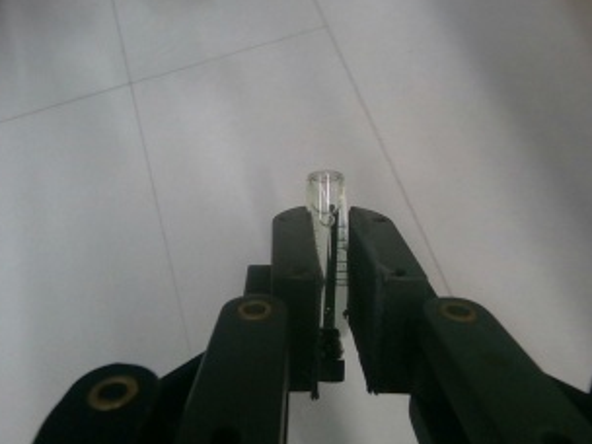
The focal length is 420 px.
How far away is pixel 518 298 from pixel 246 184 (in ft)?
0.35

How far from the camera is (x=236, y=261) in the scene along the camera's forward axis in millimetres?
157

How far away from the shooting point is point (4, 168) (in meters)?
0.17

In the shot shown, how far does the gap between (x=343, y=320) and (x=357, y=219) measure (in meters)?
0.02

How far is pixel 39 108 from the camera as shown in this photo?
7.22 inches

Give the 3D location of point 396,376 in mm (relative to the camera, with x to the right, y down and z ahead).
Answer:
(18, 28, 77)

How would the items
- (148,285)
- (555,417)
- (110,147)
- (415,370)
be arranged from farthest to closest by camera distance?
1. (110,147)
2. (148,285)
3. (415,370)
4. (555,417)

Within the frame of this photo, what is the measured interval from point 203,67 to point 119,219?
0.252 feet

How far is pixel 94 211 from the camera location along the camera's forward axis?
16.5 centimetres

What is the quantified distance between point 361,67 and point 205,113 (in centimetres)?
7.0

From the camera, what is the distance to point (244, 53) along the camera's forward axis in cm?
18.9

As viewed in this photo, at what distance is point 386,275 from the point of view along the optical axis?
2.89 inches

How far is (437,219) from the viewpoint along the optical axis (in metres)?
0.16

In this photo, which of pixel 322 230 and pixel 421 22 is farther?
pixel 421 22

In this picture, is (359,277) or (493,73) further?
(493,73)

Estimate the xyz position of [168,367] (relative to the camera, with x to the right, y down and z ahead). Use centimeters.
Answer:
(-4.4, 5.0, 14.5)

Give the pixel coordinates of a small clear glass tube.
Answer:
[326,195]

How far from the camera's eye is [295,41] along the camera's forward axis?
0.19 metres
